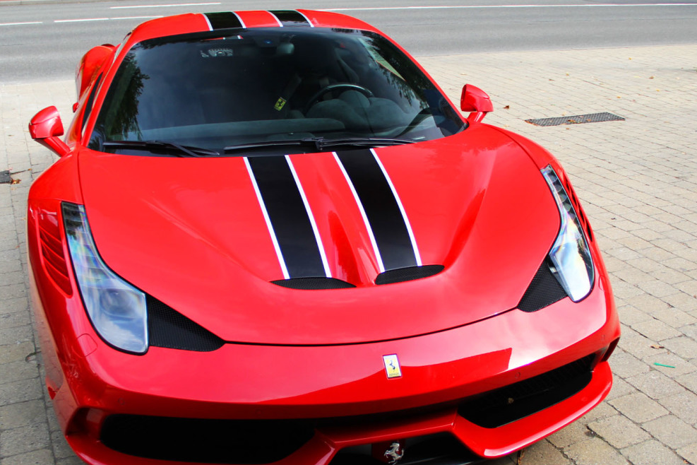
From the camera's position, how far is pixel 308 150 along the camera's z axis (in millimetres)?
3071

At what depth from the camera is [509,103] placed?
844cm

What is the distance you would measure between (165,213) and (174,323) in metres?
0.53

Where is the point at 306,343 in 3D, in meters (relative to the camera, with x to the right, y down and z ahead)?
(-0.12, 0.33, 2.14)

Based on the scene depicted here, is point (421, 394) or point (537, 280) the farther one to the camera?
point (537, 280)

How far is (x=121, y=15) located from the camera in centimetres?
1568

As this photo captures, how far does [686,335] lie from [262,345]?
7.70 ft

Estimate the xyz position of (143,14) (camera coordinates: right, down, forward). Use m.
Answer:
(-4.40, -4.68, 15.74)

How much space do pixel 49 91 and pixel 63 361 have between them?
758 centimetres

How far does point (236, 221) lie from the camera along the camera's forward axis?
2572mm

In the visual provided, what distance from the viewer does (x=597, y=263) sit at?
271 cm

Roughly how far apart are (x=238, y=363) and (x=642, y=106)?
24.8 feet

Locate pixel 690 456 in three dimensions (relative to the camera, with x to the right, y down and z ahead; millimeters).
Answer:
(1257, 823, 2659)

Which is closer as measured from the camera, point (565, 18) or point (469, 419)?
point (469, 419)

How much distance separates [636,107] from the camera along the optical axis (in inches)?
329

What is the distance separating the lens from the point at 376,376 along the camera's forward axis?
81.9 inches

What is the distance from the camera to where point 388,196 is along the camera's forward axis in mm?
2743

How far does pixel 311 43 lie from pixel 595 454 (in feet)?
7.84

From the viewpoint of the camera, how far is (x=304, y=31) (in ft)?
12.7

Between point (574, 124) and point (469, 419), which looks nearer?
point (469, 419)

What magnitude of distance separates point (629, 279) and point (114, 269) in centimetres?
294

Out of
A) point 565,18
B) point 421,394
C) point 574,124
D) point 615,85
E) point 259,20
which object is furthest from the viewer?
point 565,18

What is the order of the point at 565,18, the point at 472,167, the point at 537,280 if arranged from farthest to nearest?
the point at 565,18, the point at 472,167, the point at 537,280
